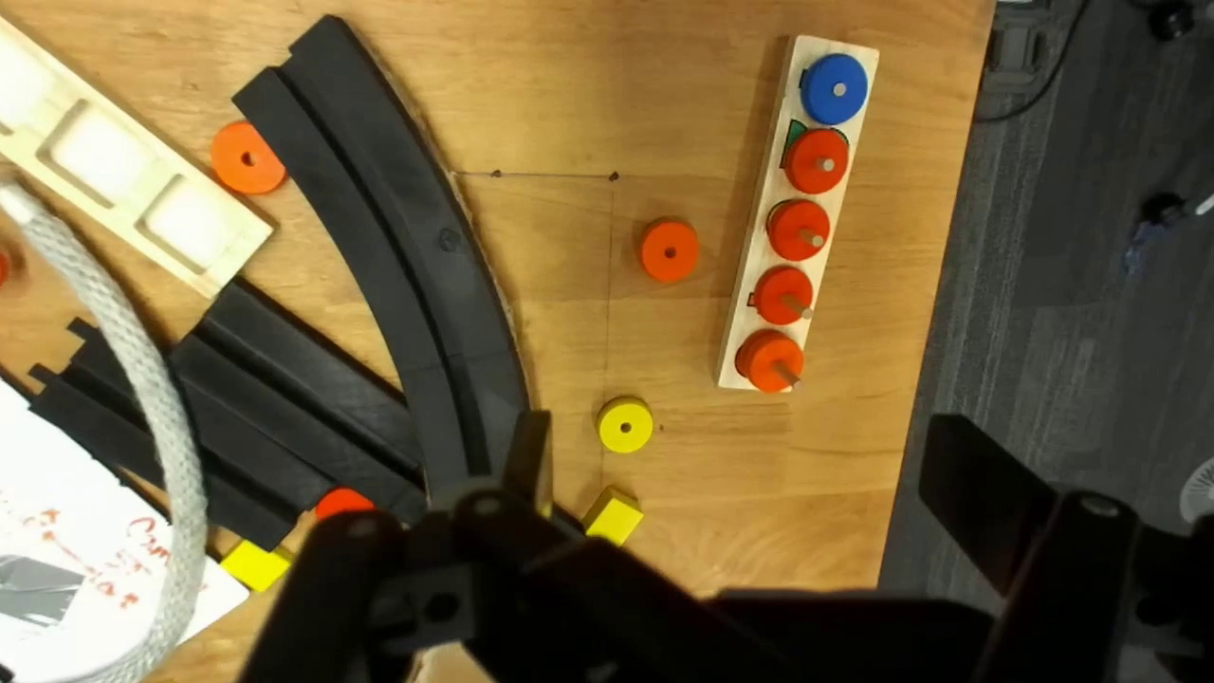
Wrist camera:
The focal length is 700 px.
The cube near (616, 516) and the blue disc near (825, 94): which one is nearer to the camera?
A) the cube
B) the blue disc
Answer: B
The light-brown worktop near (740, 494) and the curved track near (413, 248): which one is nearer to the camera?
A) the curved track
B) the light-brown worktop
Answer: A
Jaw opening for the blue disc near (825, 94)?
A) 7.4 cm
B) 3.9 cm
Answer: B
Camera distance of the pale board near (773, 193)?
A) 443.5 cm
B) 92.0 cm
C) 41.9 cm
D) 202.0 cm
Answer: C
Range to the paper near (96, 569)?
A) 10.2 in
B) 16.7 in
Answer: B
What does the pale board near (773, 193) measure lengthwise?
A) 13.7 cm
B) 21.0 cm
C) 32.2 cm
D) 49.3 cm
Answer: B
